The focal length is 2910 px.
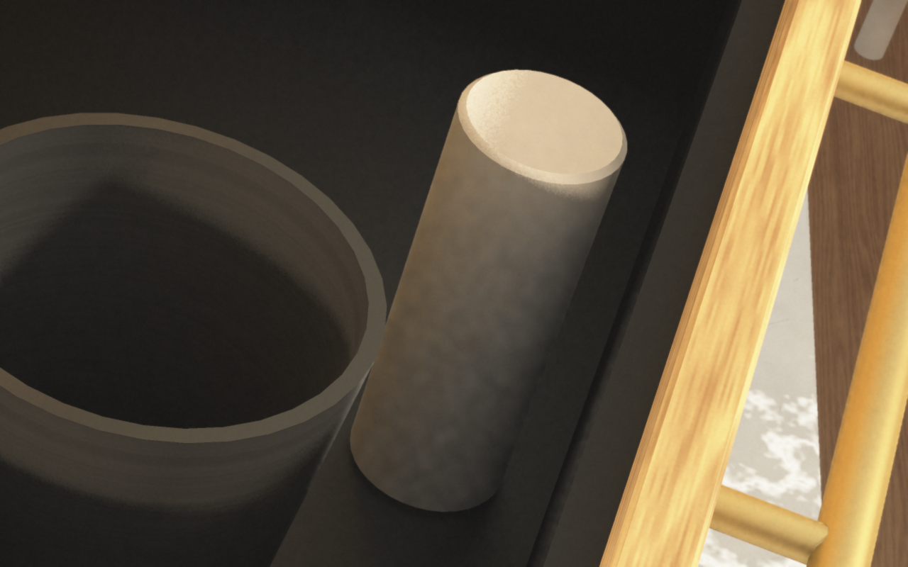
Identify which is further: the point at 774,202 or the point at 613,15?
the point at 613,15

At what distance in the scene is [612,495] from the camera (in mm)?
453

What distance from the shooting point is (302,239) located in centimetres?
48.8

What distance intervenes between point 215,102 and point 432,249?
0.430 ft

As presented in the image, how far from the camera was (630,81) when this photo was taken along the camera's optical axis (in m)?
0.71

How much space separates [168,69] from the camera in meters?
0.66

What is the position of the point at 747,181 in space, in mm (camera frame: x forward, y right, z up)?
(484, 49, 17)

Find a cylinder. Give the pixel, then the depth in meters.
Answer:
(486, 287), 0.539 meters

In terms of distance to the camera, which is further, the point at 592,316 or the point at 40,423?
the point at 592,316

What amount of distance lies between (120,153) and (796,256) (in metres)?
0.66

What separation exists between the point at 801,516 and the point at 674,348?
0.189 ft

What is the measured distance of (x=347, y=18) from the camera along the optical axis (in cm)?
69.7

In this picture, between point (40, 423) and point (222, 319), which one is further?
point (222, 319)

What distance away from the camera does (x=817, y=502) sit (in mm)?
1022

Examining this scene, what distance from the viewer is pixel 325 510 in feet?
1.88

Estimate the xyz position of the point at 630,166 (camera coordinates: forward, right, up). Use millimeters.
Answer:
(681, 41, 27)

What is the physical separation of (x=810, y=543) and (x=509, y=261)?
77 millimetres

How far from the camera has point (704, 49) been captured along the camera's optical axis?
0.72 meters
